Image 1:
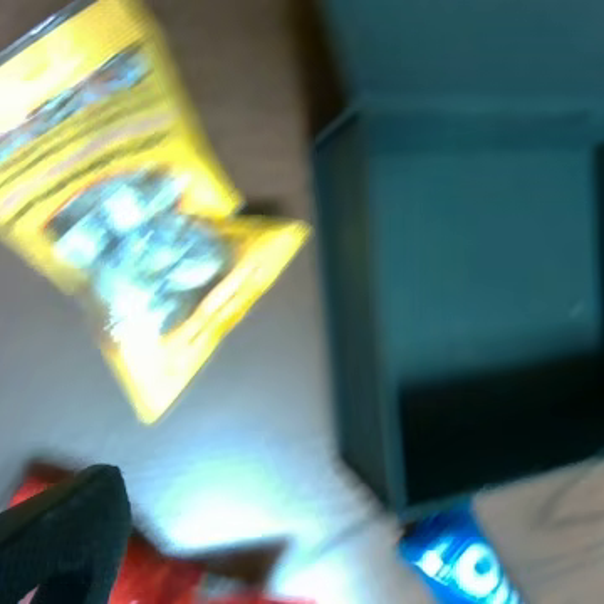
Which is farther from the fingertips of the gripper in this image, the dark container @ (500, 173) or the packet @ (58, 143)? dark container
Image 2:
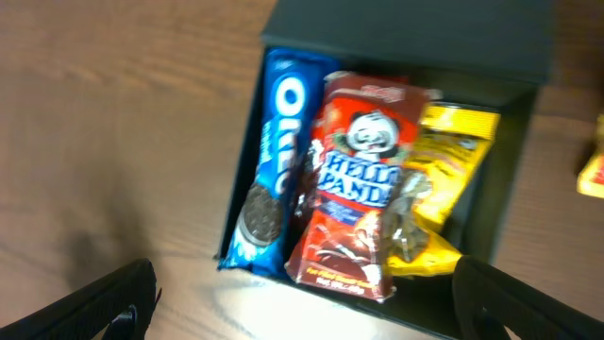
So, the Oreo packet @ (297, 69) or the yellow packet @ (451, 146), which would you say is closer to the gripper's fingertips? Oreo packet
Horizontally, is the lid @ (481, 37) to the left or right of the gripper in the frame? right
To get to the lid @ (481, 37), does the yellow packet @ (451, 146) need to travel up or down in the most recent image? up
